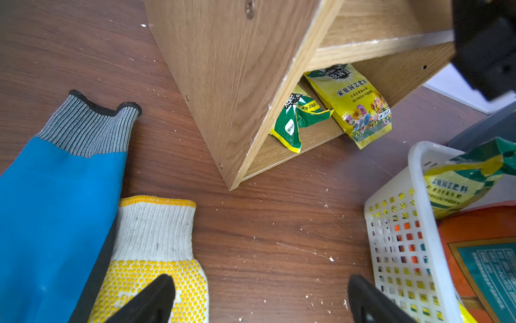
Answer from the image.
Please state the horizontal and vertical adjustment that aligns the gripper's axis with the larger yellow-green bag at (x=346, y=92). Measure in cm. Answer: 14.2 cm right; 6.2 cm up
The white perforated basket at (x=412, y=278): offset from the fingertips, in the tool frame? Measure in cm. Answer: 15.6 cm right; 8.3 cm down; 5.3 cm forward
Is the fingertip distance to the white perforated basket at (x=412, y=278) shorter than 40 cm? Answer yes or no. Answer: yes
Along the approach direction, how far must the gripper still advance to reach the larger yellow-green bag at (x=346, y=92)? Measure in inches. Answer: 9.7 in
